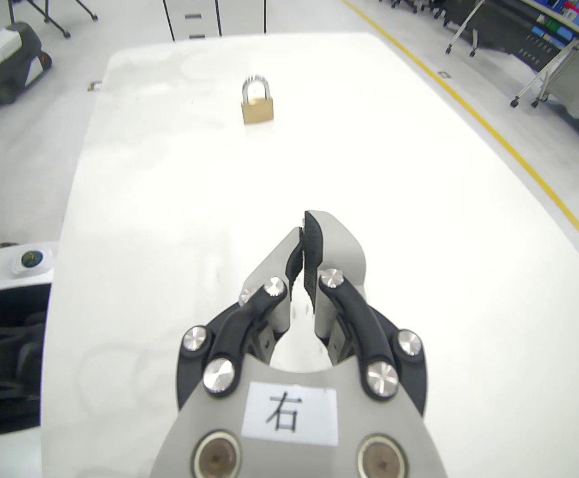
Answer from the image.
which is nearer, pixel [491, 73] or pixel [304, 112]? From the camera's viewpoint, the closer of pixel [491, 73] and pixel [304, 112] is pixel [304, 112].
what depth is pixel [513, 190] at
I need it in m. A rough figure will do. From the lens, pixel [513, 190] is about 0.28 m away.
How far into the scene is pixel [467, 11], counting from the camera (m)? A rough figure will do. The picture puts pixel [467, 11] at a depth of 2.29 m.
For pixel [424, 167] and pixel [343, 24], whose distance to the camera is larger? Of pixel [424, 167] and pixel [343, 24], the more distant from the viewpoint is pixel [343, 24].
